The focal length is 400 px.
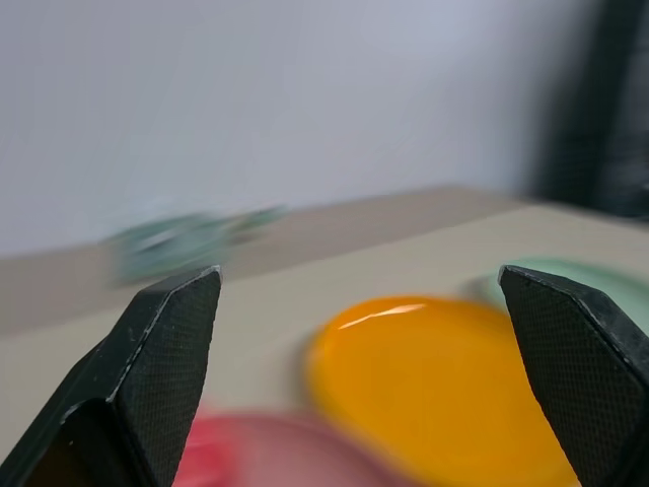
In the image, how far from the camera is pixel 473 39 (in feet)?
2.69

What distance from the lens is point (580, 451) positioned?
0.07 m

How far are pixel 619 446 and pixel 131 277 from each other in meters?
0.44

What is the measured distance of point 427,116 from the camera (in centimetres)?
81.9

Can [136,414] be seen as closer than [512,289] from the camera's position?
Yes

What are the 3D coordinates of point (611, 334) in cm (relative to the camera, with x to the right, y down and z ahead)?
(4.6, 1.4, 6.4)

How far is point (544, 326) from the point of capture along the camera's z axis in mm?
81

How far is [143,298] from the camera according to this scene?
0.07 meters

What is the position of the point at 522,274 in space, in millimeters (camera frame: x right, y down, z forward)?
(45, 7, 90)

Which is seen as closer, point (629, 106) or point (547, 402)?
point (547, 402)

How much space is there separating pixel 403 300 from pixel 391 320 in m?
0.02

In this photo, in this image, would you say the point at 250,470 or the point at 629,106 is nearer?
the point at 250,470

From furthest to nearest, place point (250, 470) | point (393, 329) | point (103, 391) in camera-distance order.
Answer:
1. point (393, 329)
2. point (250, 470)
3. point (103, 391)

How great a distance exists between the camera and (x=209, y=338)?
91mm

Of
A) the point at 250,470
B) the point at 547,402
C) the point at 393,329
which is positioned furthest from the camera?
the point at 393,329

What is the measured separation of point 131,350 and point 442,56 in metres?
0.87

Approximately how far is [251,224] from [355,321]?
0.939 feet

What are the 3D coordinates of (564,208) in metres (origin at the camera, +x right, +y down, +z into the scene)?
(0.481, -0.074, 0.796)

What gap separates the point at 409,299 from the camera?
0.36 meters

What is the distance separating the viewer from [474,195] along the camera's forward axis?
2.772ft

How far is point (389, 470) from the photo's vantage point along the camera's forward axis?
0.20 m

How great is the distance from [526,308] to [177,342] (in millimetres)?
73

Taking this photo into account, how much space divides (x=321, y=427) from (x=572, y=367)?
0.586 feet
